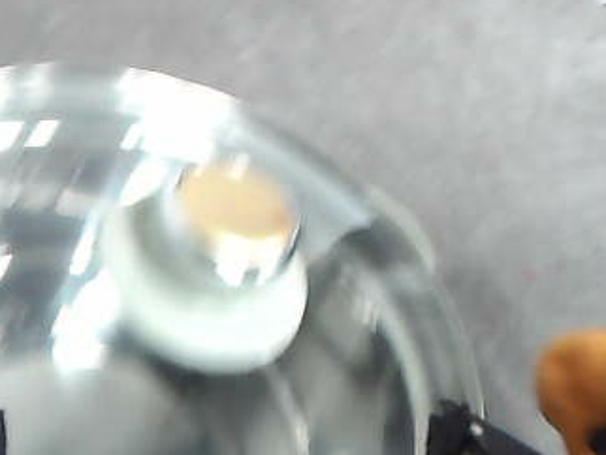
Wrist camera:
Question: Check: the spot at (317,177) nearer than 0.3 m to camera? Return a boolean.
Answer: false

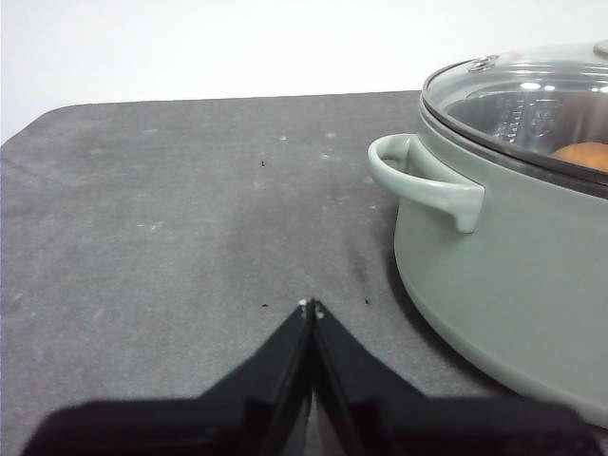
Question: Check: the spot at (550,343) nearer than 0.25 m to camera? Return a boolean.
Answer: true

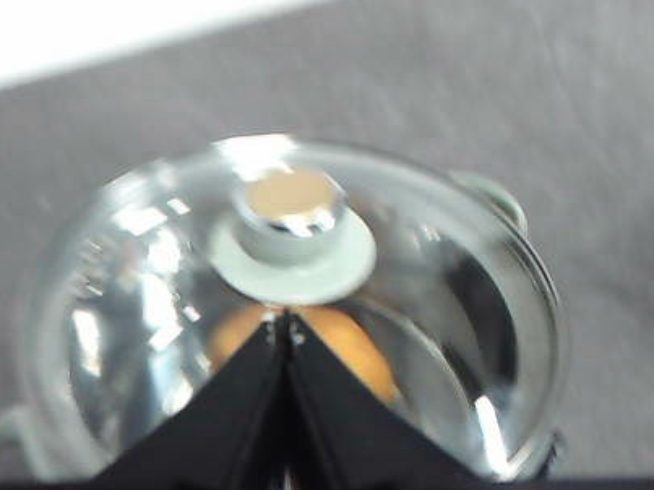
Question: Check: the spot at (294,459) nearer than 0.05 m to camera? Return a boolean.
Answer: false

